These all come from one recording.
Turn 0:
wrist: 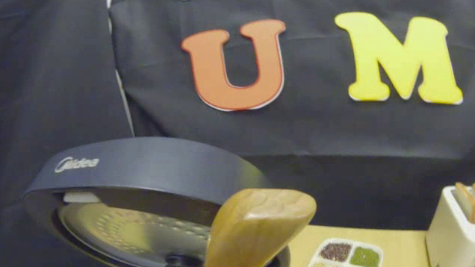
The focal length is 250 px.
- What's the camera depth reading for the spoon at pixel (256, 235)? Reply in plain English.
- The depth of the spoon at pixel (256, 235) is 77 millimeters.
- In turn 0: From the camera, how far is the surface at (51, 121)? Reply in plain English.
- Judging by eye, the surface at (51, 121) is 760 millimeters from the camera.
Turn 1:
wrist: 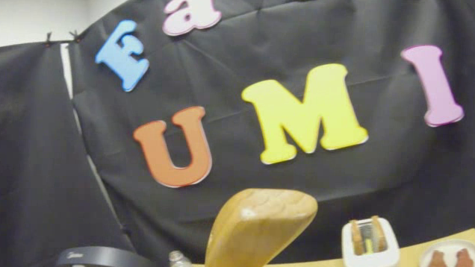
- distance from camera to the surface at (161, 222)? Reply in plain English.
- In this image, the depth of the surface at (161, 222) is roughly 846 millimeters.
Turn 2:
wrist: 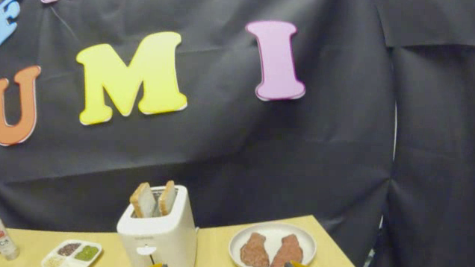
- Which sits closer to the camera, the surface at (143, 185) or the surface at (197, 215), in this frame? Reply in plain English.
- In this photo, of the surface at (143, 185) and the surface at (197, 215), the one closer to the camera is the surface at (143, 185).
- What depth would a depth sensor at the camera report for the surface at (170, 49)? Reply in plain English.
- Relative to the camera, the surface at (170, 49) sits at a depth of 723 millimeters.
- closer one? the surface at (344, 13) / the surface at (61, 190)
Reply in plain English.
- Measured from the camera, the closer of the surface at (344, 13) and the surface at (61, 190) is the surface at (61, 190).
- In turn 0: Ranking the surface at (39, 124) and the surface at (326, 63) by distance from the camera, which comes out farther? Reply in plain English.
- Between the surface at (39, 124) and the surface at (326, 63), the greater distance from the camera belongs to the surface at (39, 124).
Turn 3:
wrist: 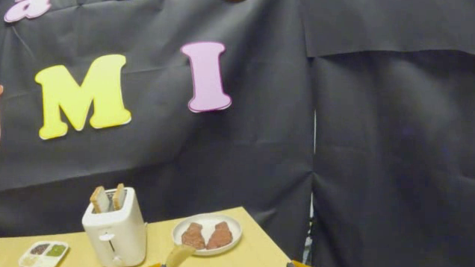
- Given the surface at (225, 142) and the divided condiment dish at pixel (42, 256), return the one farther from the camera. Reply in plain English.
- As for the surface at (225, 142) and the divided condiment dish at pixel (42, 256), the farther away is the surface at (225, 142).
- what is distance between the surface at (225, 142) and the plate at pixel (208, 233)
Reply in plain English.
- The straight-line distance between the surface at (225, 142) and the plate at pixel (208, 233) is 420 millimeters.
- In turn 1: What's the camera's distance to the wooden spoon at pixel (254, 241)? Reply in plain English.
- The z-distance from the camera to the wooden spoon at pixel (254, 241) is 78 millimeters.
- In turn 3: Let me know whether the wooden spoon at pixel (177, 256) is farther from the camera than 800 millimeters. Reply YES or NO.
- NO.
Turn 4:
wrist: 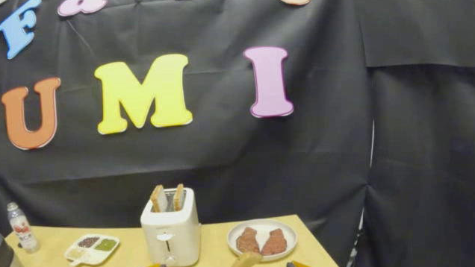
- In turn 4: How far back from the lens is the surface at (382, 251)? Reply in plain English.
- The picture puts the surface at (382, 251) at a depth of 769 millimeters.
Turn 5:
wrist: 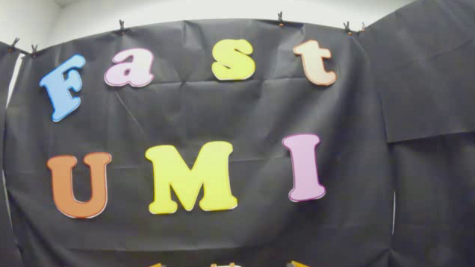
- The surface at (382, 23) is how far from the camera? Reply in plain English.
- In camera coordinates, the surface at (382, 23) has a depth of 1074 millimeters.
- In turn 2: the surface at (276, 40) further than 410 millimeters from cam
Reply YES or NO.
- YES.
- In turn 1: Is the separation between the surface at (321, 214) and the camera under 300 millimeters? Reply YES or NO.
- NO.
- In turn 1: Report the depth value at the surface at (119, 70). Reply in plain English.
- The camera is separated from the surface at (119, 70) by 858 millimeters.
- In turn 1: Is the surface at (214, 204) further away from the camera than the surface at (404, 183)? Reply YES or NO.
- YES.
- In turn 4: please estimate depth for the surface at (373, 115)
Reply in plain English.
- The range from the camera to the surface at (373, 115) is 943 millimeters.
